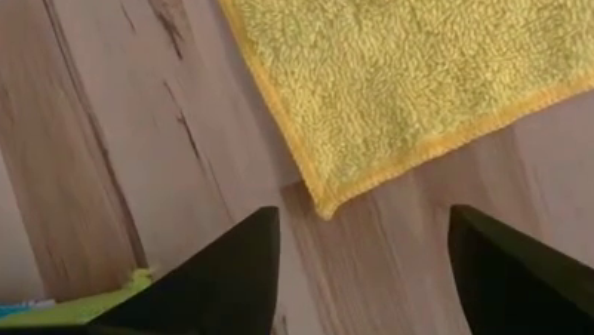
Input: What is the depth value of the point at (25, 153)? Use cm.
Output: Around 18.9 cm.
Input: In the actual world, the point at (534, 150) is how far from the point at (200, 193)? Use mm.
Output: roughly 118 mm
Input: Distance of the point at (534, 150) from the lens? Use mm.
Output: 158 mm.
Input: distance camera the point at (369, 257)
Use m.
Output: The depth is 0.170 m.
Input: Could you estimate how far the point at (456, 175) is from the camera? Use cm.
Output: The point at (456, 175) sits about 16.3 cm away.
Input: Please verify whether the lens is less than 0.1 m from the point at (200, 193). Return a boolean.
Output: false
